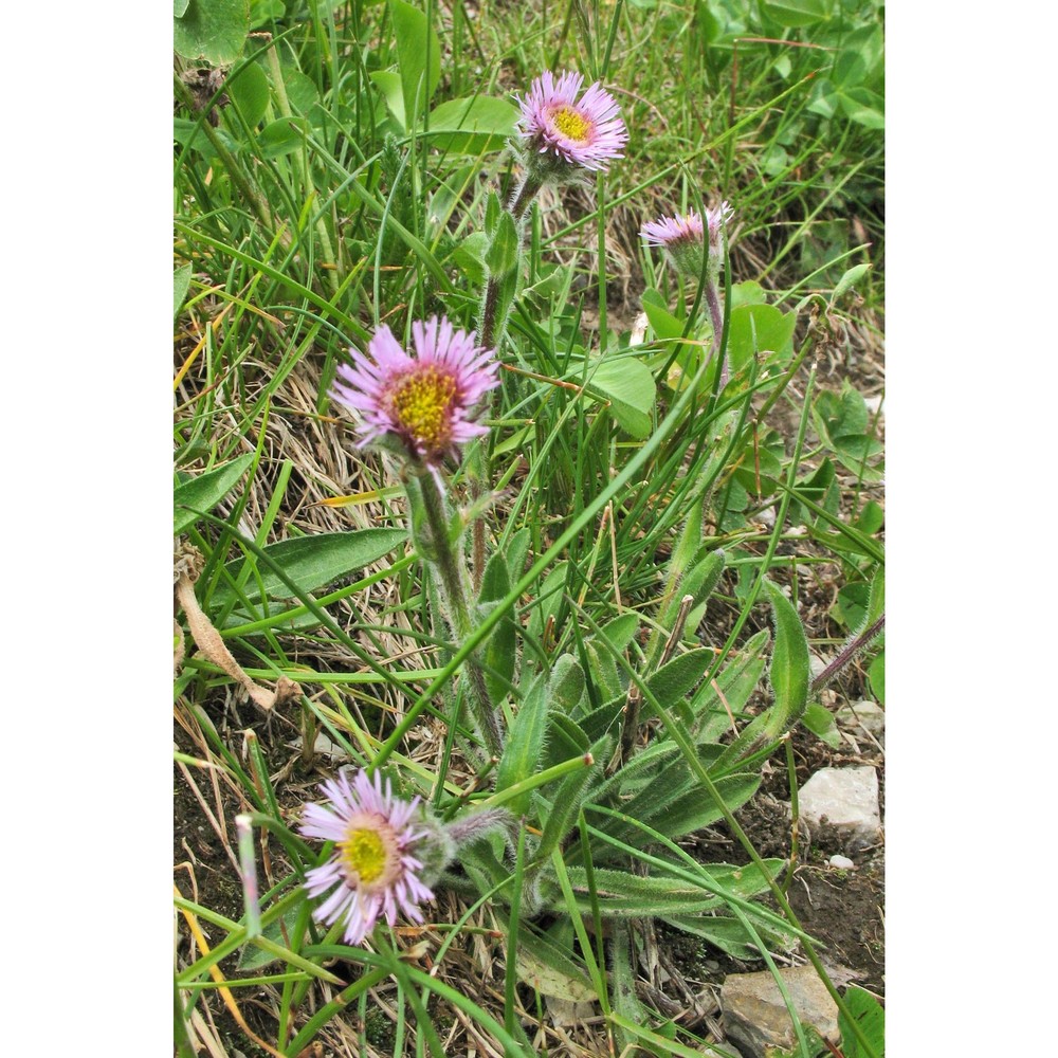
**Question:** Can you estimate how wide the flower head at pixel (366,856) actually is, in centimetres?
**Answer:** The flower head at pixel (366,856): about 2.5 cm.

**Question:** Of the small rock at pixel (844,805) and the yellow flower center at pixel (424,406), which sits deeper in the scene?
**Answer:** The small rock, by depth.

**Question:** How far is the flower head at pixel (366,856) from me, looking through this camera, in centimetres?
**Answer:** 24.1 cm from the camera.

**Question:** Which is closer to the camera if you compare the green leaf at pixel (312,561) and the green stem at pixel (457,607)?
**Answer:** Should be the green stem.

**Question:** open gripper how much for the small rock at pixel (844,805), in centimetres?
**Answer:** Around 1.9 cm across.

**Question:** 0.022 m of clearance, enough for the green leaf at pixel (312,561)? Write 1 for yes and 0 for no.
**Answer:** 1

